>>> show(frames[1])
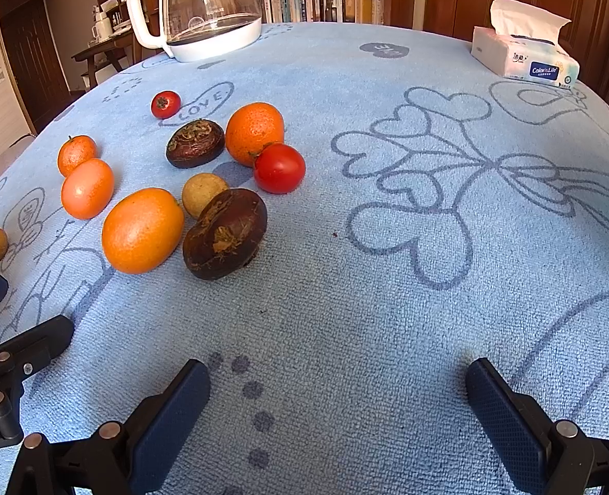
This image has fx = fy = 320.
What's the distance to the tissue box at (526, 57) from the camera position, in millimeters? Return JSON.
{"result_mm": 258}
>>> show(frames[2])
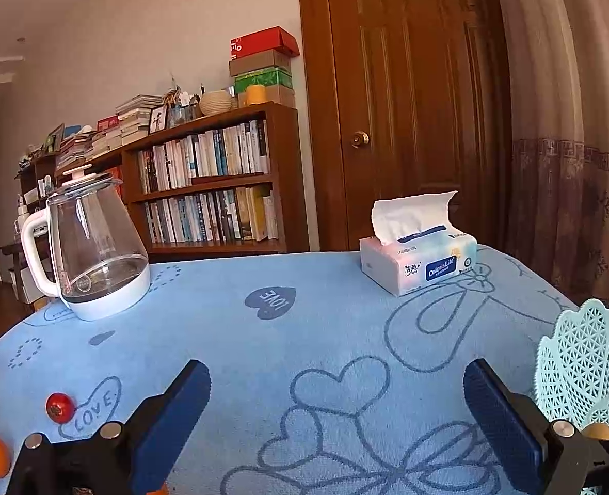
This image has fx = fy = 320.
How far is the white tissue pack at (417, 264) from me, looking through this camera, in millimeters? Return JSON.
{"result_mm": 341}
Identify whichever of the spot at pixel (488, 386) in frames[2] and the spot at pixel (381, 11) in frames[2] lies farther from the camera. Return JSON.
{"result": "spot at pixel (381, 11) in frames[2]"}
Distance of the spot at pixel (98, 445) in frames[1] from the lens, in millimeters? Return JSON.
{"result_mm": 54}
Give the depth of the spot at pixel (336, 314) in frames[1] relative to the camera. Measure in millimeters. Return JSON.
{"result_mm": 123}
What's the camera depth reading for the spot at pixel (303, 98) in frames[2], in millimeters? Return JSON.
{"result_mm": 1236}
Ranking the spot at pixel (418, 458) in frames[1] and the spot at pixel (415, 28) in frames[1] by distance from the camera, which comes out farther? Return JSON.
{"result": "spot at pixel (415, 28) in frames[1]"}
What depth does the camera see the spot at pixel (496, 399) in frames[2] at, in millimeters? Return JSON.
{"result_mm": 72}
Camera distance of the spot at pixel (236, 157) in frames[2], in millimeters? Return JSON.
{"result_mm": 1221}
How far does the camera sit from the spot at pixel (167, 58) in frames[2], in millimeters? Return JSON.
{"result_mm": 1350}
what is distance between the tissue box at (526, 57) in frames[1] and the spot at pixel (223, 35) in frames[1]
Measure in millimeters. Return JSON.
{"result_mm": 397}
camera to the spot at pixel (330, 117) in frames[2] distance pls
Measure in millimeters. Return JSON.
{"result_mm": 1226}
